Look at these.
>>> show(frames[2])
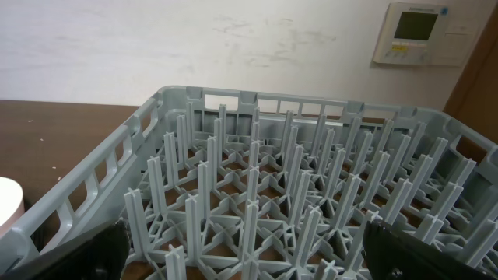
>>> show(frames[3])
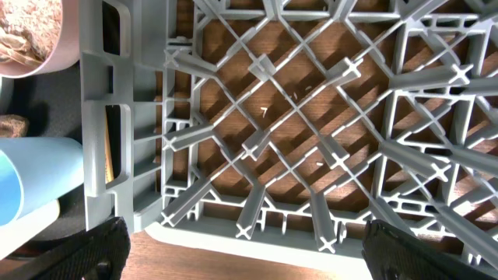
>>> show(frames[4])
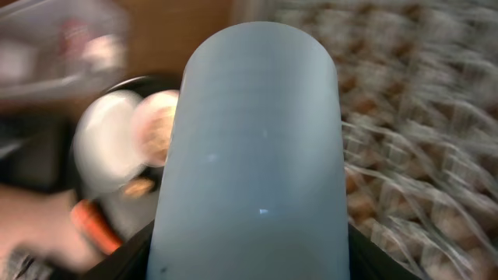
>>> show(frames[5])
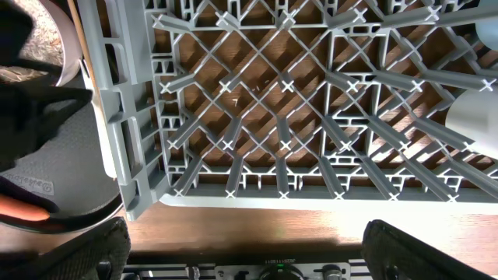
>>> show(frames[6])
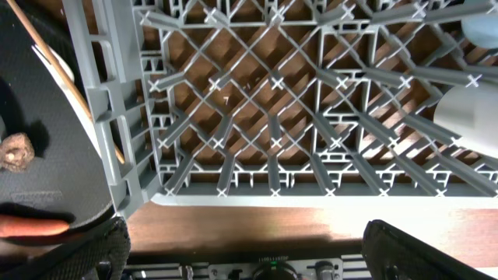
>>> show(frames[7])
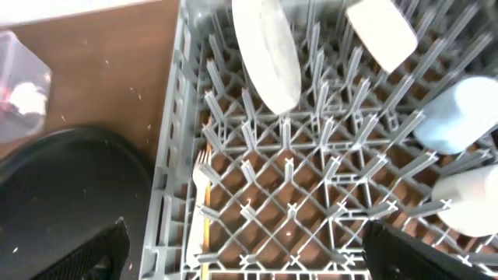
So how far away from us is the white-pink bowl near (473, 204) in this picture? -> 26.0 centimetres
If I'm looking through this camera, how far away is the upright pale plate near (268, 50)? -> 28.3 centimetres
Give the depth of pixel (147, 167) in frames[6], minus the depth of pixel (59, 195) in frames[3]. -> 7.5 centimetres
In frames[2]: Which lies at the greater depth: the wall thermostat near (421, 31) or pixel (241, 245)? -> the wall thermostat near (421, 31)
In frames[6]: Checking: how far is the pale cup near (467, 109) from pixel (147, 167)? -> 36.0 centimetres
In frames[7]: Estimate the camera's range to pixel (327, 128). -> 33.2 centimetres
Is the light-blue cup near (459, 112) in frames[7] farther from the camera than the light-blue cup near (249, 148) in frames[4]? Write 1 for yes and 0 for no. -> 1
